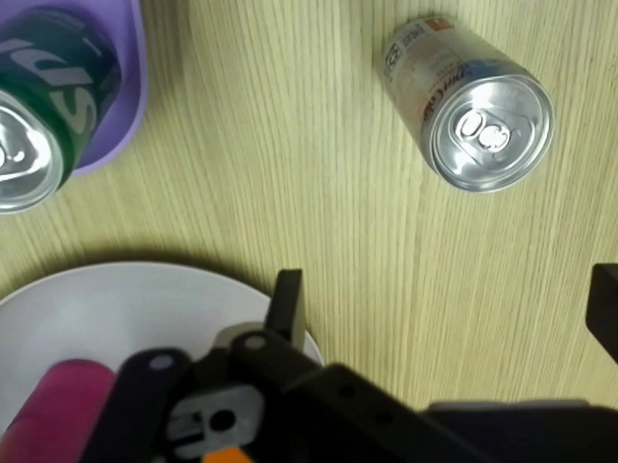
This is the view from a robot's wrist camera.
How far from the camera would you say point <500, 23> is in centimeters? Just the number. 29.3
Please report how much more distance separates the camera from point <479, 285> than from point <442, 124>. In centimeters, please. Just the number. 18.4
Report the depth value at point <609, 334>. In centimeters, please. Just the number. 14.3
I need to know: is point <157, 96> over 10 cm from the camera? (Y/N) Y
delta depth point <488, 358> vs point <231, 78> in centimeters? Just the number. 14.1
